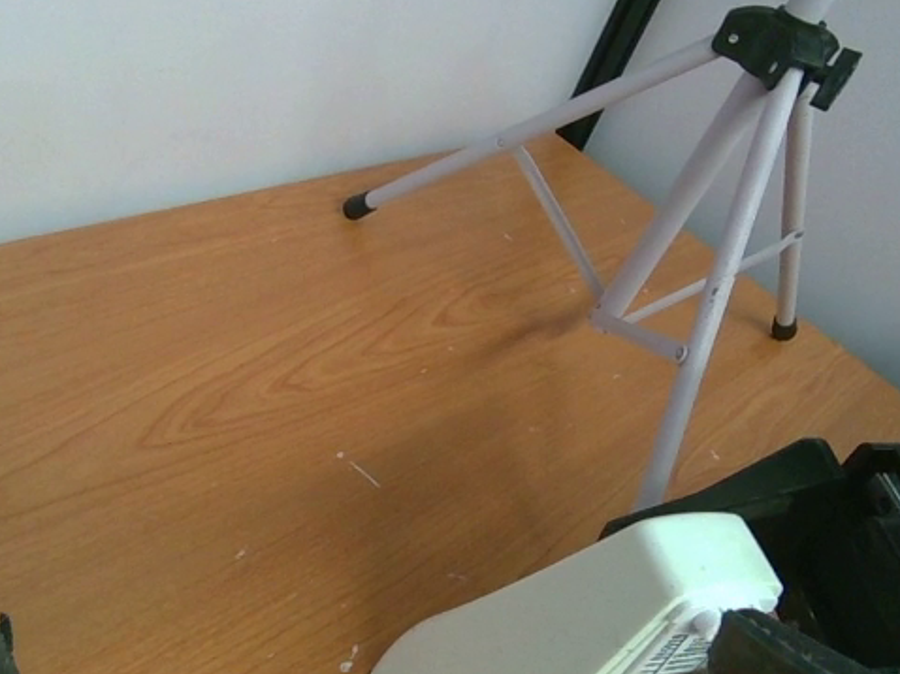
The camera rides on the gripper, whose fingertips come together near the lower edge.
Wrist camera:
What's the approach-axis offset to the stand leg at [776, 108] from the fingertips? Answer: 327 millimetres.
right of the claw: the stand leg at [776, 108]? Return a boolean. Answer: True
